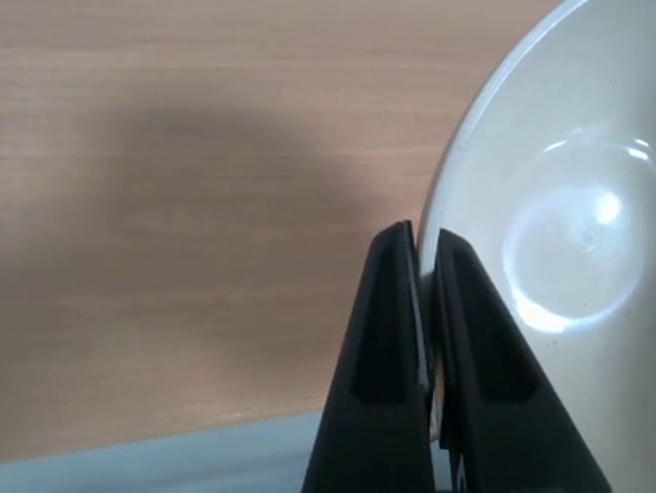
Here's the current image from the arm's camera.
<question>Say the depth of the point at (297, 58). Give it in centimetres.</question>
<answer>35.4 centimetres</answer>
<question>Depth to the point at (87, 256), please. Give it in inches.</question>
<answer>10.8 inches</answer>
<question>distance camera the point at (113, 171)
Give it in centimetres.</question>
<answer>29.6 centimetres</answer>
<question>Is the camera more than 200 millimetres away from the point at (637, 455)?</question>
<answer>No</answer>
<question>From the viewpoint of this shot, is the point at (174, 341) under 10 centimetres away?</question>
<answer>No</answer>
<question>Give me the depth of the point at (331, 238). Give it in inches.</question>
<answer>11.8 inches</answer>
